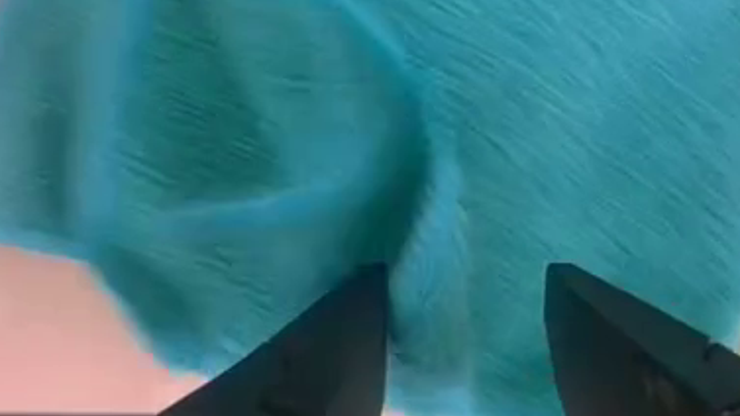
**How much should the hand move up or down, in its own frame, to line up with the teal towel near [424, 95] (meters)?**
0.025 up

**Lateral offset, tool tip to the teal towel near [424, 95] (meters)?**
0.007 to the left

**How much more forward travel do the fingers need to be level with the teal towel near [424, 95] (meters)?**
0.036

